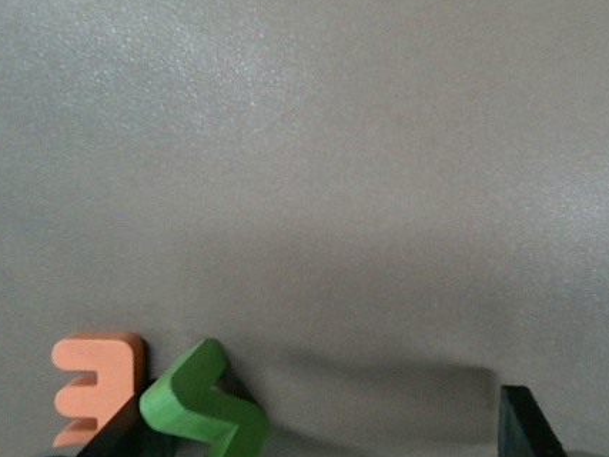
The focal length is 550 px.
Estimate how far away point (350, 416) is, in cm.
15.0
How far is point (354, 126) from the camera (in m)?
0.146
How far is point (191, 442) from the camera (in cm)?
14.9
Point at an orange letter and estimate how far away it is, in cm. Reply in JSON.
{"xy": [90, 399], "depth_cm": 14.3}
